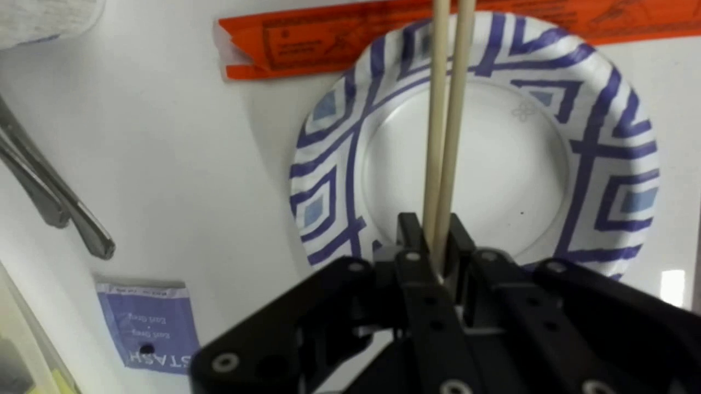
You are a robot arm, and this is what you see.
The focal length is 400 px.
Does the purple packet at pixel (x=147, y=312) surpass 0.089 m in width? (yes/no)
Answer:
No.
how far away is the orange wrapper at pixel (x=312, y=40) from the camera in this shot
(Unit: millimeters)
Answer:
Approximately 178 mm.
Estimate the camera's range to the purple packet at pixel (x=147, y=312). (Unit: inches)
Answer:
Somewhere near 10.4 in.
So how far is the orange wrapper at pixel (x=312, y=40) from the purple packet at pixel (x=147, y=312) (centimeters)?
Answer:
approx 20.7 cm
